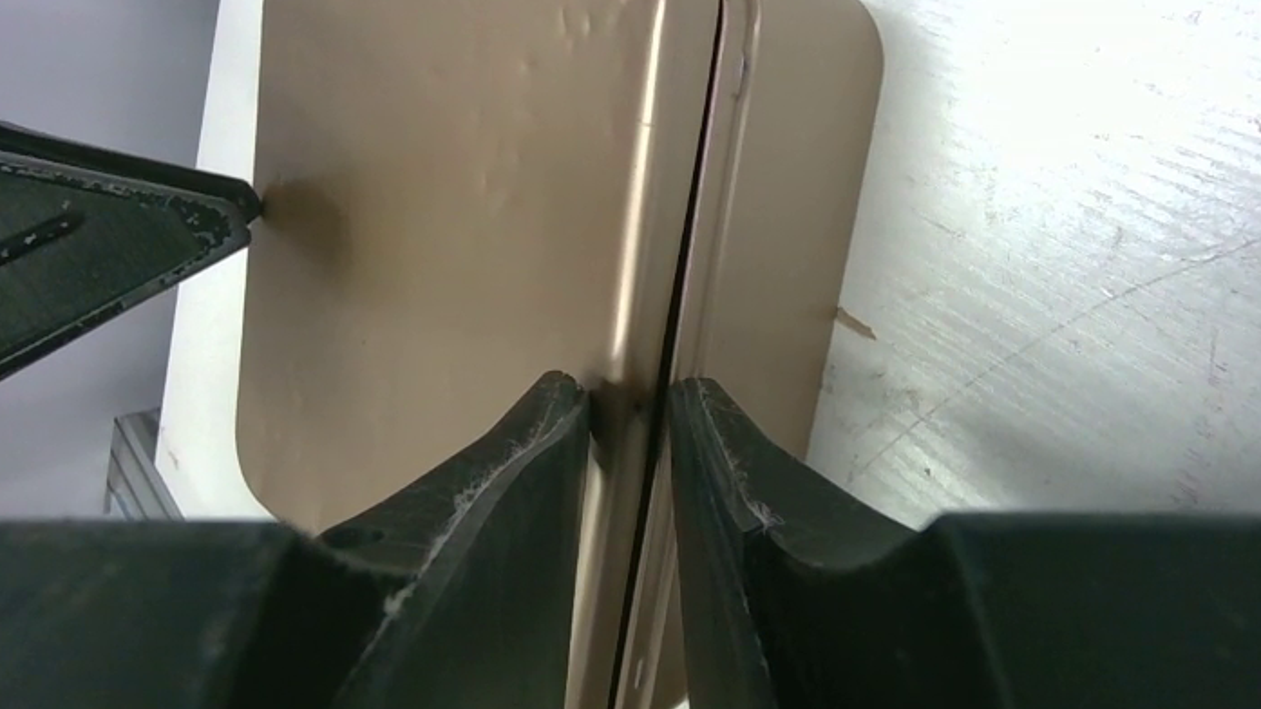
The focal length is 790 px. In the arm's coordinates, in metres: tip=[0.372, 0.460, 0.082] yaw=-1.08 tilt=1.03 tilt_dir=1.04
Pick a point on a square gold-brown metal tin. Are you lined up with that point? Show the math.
Square gold-brown metal tin: pixel (572, 85)
Spot straight below the gripper: (627, 393)
Error right in the image ≈ -0.008 m
Error up in the image ≈ 0.057 m
Image right, in the arm's axes = (cos(yaw), sin(yaw)) = (cos(-1.08), sin(-1.08)) = (0.471, -0.882)
Image up, in the arm's axes = (-sin(yaw), cos(yaw)) = (0.882, 0.471)
Move = error right · image right + error up · image up = -0.008 · (0.471, -0.882) + 0.057 · (0.882, 0.471) = (0.047, 0.034) m
Goal = tip + move = (0.372, 0.460) + (0.047, 0.034) = (0.419, 0.494) m
Distance to move = √(0.047² + 0.034²) = 0.058 m
Lined up (within 0.02 m)? 0.058 ≥ 0.02, so no
